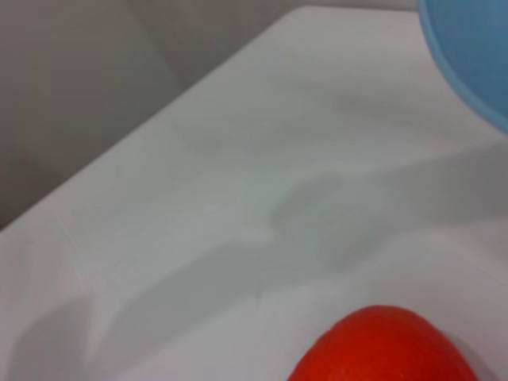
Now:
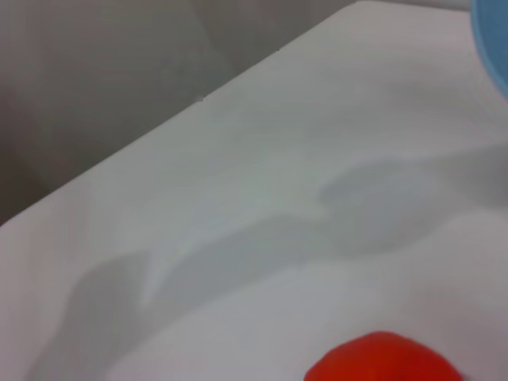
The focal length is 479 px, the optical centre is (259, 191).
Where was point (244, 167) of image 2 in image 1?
[197, 194]
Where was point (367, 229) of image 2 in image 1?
[328, 250]
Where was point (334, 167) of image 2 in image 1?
[289, 185]
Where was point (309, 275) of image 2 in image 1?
[274, 305]
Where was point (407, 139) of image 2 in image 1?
[359, 150]
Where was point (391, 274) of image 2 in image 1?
[357, 296]
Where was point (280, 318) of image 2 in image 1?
[247, 357]
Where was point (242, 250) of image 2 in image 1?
[201, 285]
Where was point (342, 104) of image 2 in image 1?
[291, 118]
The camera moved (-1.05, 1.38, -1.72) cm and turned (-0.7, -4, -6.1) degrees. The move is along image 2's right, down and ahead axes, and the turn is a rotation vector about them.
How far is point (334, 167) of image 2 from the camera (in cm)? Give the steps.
In image 1: (289, 185)
Lens distortion: small
Corrected for the turn = (289, 185) rotated by (0.7, 4, 6.1) degrees = (324, 184)
Shift in y = 184 - 167 = 17 px
Pixels from centre = 184 - 191 = -7 px
Depth = (focal length * move down - pixels from centre * move ahead) / shift = (479 * 1.38 - (-7) * (-1.72)) / 17 = (661.02 - 12.04) / 17 = 648.98 / 17 = 38.2 cm
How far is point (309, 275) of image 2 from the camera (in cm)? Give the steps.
In image 1: (274, 305)
Lens distortion: small
Corrected for the turn = (274, 305) rotated by (0.7, 4, 6.1) degrees = (296, 302)
Shift in y = 302 - 275 = 27 px
Pixels from centre = 302 - 191 = 111 px
Depth = (focal length * move down - pixels from centre * move ahead) / shift = (479 * 1.38 - 111 * (-1.72)) / 27 = (661.02 - (-190.92)) / 27 = 851.94 / 27 = 31.6 cm
